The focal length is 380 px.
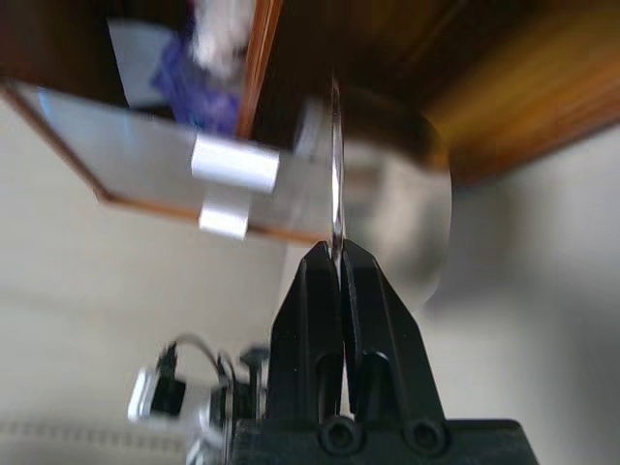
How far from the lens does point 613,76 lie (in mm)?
172

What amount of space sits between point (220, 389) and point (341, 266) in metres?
0.388

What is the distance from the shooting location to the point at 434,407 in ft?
0.213

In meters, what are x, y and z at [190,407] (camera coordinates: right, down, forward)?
(-0.122, 0.188, 0.406)

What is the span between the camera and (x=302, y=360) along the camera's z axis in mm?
69

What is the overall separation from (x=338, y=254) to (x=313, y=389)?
3.9 centimetres

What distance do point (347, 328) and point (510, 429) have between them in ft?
0.105

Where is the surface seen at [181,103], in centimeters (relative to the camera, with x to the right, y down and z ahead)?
(-10.9, -11.4, 33.7)

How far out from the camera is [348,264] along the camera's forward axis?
0.295 ft

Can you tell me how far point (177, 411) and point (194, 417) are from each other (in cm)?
1.9

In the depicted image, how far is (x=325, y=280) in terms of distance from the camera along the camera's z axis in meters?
0.086

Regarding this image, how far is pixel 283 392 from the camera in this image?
0.218 feet

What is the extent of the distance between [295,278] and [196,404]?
383 mm

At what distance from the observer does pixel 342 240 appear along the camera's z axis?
0.336 ft

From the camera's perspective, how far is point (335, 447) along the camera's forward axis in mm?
58

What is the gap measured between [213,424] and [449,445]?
0.393 meters

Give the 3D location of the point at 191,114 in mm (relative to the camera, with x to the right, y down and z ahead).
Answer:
(-99, -103, 334)

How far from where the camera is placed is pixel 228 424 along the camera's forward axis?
0.393 meters
